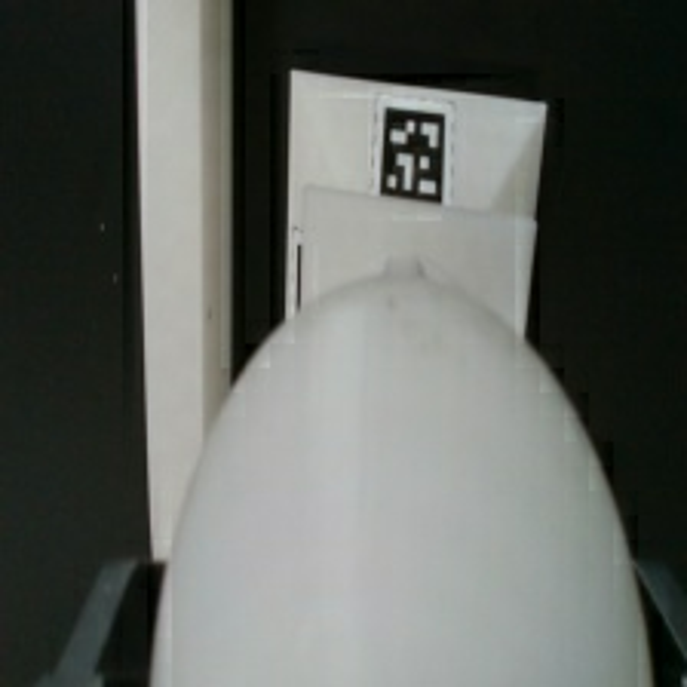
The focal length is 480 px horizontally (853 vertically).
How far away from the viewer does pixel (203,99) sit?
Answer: 152 mm.
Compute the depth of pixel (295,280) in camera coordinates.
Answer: 186 mm.
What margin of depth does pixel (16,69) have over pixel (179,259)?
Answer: 26 mm.
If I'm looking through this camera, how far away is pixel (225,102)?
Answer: 170 mm.
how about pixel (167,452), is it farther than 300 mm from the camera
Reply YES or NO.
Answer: NO.
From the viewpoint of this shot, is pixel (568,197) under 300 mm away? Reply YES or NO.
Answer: YES.
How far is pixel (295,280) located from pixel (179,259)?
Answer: 45 mm.
